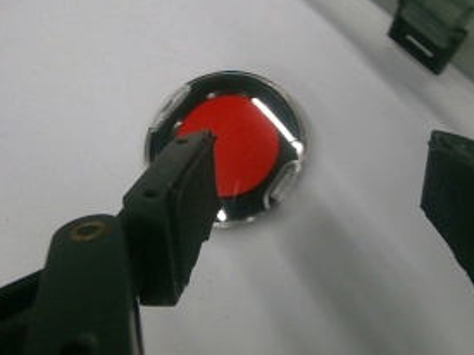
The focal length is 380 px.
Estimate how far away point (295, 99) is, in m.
0.15
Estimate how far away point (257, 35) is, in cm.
16.4
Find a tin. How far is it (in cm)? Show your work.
Location: (230, 143)
Endpoints: (178, 93), (287, 191)
Size in pixels = √((287 - 178)² + (191 - 93)²) = 147 px
True size ≈ 5.8 cm
Depth = focal length · true size / size in pixels = 380 · 5.8 / 147 = 15.0 cm
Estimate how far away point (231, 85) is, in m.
0.15
